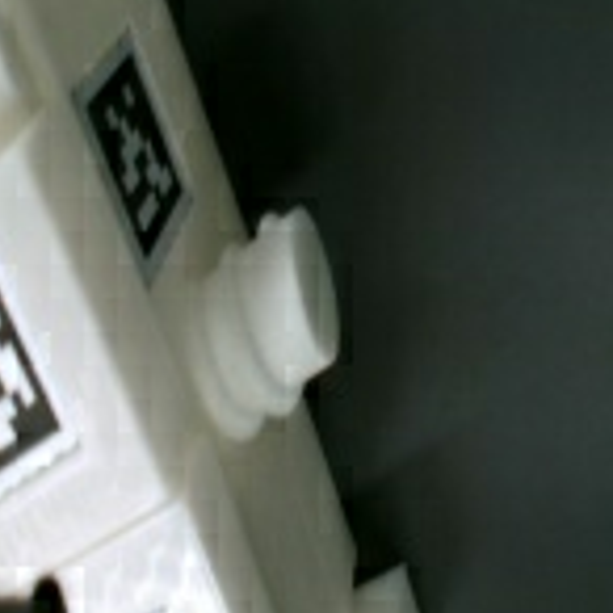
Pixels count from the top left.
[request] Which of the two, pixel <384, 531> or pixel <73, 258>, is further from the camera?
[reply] pixel <384, 531>
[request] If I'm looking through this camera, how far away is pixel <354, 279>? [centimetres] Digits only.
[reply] 17.3
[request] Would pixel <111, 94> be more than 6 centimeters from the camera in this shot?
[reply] yes
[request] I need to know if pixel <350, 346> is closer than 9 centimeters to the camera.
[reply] no
